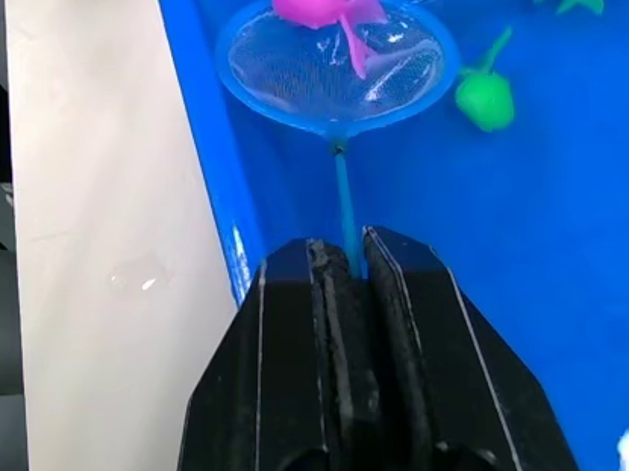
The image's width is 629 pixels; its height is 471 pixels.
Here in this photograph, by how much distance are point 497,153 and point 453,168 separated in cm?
1.6

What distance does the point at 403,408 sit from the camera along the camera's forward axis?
0.211 feet

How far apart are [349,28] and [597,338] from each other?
0.121 metres

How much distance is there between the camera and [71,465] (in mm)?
220

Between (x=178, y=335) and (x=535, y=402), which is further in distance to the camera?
(x=178, y=335)

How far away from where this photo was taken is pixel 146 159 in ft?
0.860

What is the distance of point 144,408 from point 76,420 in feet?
0.089

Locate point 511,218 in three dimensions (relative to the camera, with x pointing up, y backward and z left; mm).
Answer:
(6, -202, -66)

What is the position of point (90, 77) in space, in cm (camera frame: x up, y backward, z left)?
(7.8, -28.8, 11.2)

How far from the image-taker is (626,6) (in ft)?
0.724

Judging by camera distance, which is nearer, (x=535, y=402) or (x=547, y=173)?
(x=535, y=402)

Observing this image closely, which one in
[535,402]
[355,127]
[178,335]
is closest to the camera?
[535,402]

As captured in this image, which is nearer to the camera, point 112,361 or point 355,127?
point 355,127

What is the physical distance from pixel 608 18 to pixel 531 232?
9.2 cm

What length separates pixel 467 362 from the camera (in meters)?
0.064

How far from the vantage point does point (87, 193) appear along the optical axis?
0.855 ft

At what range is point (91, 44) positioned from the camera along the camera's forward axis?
298 mm

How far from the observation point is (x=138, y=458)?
0.711 feet

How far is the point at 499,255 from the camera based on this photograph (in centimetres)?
19.9

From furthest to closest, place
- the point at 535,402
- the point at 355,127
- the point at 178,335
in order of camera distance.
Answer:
the point at 178,335, the point at 355,127, the point at 535,402

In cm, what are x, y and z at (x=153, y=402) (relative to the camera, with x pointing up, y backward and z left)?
(-6.1, -22.2, 5.9)
